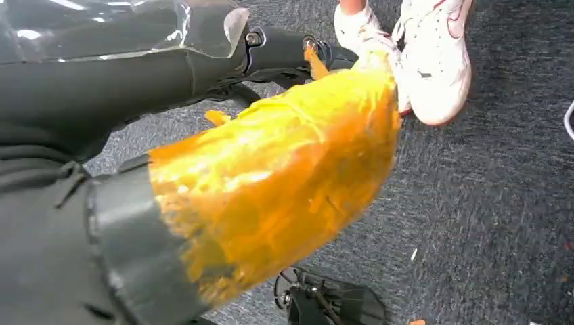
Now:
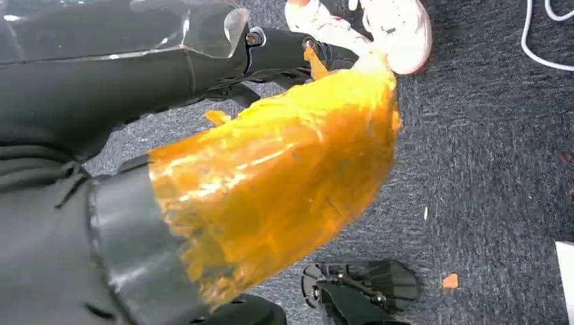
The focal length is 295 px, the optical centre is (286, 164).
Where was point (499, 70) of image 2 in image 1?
[532, 136]
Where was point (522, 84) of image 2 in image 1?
[550, 159]
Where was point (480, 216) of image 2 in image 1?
[466, 274]
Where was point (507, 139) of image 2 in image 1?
[517, 209]
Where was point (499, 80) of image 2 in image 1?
[528, 147]
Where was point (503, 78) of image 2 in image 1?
[534, 146]
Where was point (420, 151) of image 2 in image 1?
[427, 192]
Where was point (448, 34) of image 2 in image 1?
[492, 84]
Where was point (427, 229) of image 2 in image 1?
[410, 269]
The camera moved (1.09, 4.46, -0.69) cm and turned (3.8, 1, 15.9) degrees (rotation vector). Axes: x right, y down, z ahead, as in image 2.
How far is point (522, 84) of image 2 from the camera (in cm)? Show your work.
In image 1: (550, 159)
Lens distortion: small
Without the rotation = (550, 159) rotated by (-3.8, -1, -15.9) degrees = (531, 108)
Disparity in y = 108 − 84 = 24 px
Pixels from centre = 108 − 164 = -56 px
Depth = (focal length × move down − pixels from centre × move ahead) ÷ disparity = (295 × 4.46 − (-56) × (-0.69)) ÷ 24 = (1315.7 − 38.64) ÷ 24 = 1277.06 ÷ 24 = 53.2 cm
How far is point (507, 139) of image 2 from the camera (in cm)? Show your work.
In image 1: (517, 209)
Lens distortion: small
Without the rotation = (517, 209) rotated by (-3.8, -1, -15.9) degrees = (516, 164)
Disparity in y = 164 − 139 = 25 px
Pixels from centre = 164 − 164 = 0 px
Depth = (focal length × move down − pixels from centre × move ahead) ÷ disparity = (295 × 4.46 − 0 × (-0.69)) ÷ 25 = (1315.7 − 0) ÷ 25 = 1315.7 ÷ 25 = 52.6 cm
